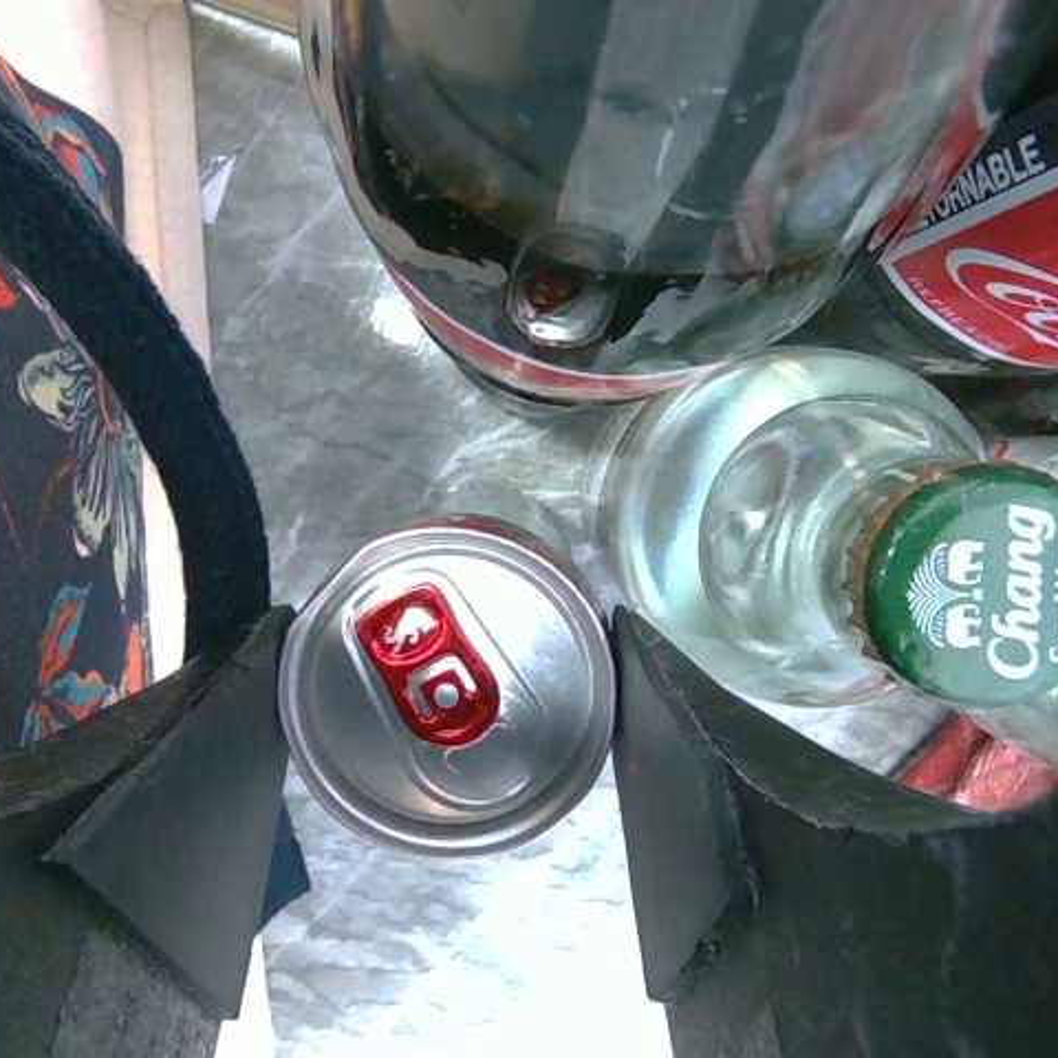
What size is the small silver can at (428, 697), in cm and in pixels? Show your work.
Actual size: about 5.0 cm
Endpoints: (289, 744), (607, 638)
Size in the image = sqrt((607 - 289)^2 + (744 - 638)^2) = 335 px
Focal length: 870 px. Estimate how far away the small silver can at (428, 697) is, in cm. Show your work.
Distance = focal length * actual size / size in the image = 870 * 5.0 / 335 = 13.0 cm
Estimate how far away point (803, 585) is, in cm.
11.4
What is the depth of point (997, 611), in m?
0.091
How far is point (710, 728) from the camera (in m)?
0.092
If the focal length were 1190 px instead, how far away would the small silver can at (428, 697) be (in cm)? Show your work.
Distance = focal length * actual size / size in the image = 1190 * 5.0 / 335 = 17.8 cm
